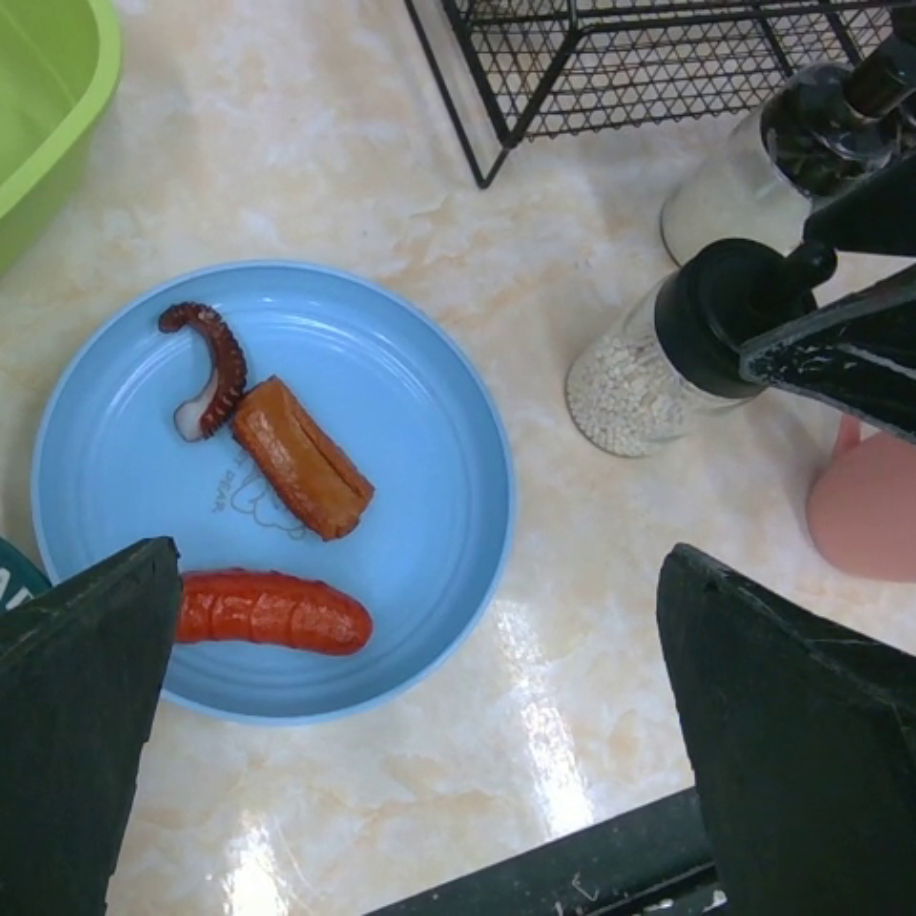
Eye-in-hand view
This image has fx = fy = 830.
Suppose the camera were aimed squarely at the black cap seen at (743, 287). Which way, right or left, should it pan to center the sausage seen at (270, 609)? Left
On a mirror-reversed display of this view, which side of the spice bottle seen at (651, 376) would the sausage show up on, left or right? Right
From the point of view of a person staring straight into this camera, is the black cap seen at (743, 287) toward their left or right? Left
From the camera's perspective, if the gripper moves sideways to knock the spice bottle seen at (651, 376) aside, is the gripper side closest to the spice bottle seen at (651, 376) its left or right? Right
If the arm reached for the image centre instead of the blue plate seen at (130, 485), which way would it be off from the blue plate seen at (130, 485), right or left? Right
